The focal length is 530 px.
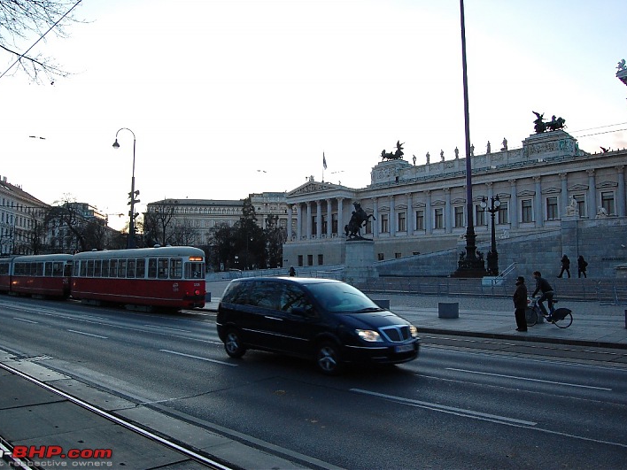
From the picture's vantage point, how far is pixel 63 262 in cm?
3525

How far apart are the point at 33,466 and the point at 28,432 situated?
1.20 m

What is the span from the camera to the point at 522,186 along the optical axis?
80.2 metres

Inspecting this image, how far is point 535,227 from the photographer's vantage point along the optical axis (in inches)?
3074

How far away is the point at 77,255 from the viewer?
32.6 m

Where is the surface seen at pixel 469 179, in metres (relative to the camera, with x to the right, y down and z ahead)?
(9.75, -3.48, 33.60)

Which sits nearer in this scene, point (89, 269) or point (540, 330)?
point (540, 330)

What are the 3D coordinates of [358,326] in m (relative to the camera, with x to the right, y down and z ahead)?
(0.82, 1.68, 9.84)

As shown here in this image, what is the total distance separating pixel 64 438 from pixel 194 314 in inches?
790

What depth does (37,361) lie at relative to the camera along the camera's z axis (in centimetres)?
1172

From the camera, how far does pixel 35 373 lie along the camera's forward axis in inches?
392

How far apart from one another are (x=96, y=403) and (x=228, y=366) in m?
3.63

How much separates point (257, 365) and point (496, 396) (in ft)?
16.3

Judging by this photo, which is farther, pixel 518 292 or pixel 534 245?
pixel 534 245

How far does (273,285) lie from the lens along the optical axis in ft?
38.1

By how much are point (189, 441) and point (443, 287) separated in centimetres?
3007

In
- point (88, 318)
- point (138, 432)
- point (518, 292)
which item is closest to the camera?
point (138, 432)

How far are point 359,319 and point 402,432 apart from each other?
333cm

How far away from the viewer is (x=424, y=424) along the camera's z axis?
718 cm

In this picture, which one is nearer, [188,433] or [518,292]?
[188,433]

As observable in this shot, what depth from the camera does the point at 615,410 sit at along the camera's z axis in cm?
795

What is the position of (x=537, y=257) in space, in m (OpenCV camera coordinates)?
(21.70, 2.15, 52.25)

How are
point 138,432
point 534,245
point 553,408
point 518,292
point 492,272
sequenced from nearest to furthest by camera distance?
point 138,432, point 553,408, point 518,292, point 492,272, point 534,245
